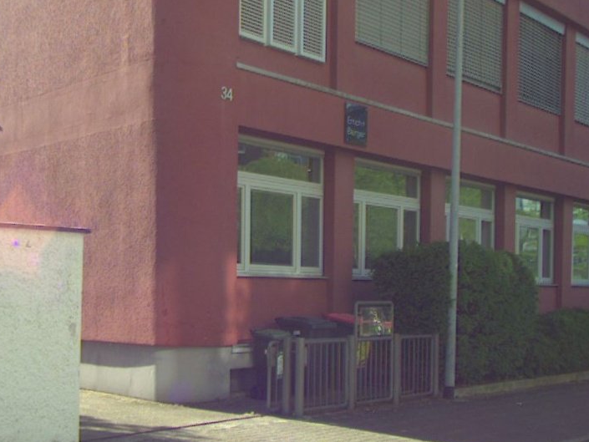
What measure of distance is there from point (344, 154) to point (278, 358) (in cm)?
376

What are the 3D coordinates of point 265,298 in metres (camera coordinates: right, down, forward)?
(-0.43, 1.07, 12.14)

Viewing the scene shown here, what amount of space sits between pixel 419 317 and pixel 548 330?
4321mm

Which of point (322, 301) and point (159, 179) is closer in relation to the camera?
point (159, 179)

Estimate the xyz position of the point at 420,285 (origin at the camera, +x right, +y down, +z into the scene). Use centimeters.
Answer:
(174, 91, 1275)

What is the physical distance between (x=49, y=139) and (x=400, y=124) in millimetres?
5806

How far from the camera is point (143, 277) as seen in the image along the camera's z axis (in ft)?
35.7

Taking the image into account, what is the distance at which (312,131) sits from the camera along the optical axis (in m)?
12.6

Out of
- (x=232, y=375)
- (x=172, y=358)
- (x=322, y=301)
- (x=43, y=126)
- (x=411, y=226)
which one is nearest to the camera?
(x=172, y=358)

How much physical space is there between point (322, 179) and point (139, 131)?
3639mm

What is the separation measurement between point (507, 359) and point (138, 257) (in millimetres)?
6164

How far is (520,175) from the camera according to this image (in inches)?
719

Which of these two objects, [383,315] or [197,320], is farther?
[383,315]

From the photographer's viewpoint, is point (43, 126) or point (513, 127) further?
point (513, 127)

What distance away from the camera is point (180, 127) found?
10.8 metres

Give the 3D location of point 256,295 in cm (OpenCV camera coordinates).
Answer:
(-55, 101, 1200)

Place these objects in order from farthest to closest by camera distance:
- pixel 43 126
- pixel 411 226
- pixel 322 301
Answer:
pixel 411 226 → pixel 322 301 → pixel 43 126

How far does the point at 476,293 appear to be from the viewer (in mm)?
12755

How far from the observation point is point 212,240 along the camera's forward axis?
10.9 metres

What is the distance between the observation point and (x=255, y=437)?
320 inches

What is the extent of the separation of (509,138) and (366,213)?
4626 mm

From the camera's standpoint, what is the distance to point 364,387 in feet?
37.4

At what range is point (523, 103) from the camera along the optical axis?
19011 millimetres
